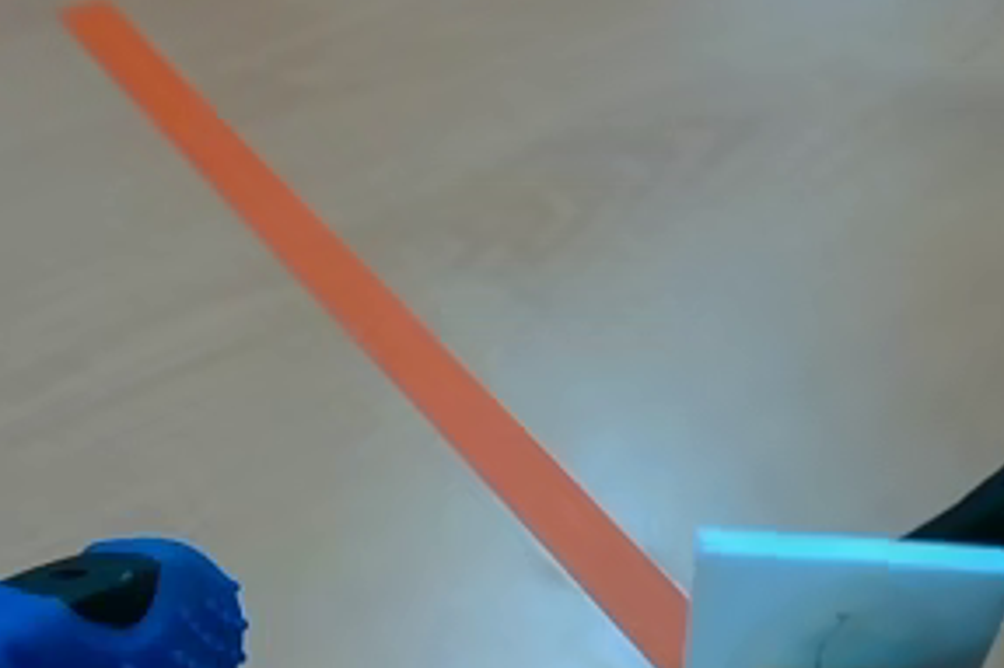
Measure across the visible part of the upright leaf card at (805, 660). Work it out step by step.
True size ≈ 5.9 cm
Endpoints: (686, 656), (980, 667)
Apparent size = √((980 − 686)² + (667 − 656)²) = 294 px
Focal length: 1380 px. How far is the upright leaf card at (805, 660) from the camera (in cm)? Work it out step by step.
Distance from the camera = focal length × true size / apparent size = 1380 × 5.9 / 294 = 27.7 cm
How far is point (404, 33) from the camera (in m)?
0.500
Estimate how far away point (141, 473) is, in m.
0.371
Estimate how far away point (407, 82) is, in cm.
48.3
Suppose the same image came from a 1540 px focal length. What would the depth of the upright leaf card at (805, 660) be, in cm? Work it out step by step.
Distance from the camera = focal length × true size / apparent size = 1540 × 5.9 / 294 = 30.9 cm
